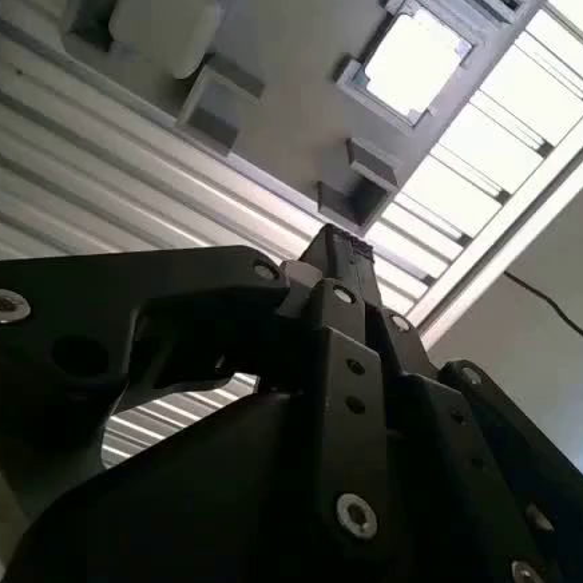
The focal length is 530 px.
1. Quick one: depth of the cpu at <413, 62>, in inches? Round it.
11
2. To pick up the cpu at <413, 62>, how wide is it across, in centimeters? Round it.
4
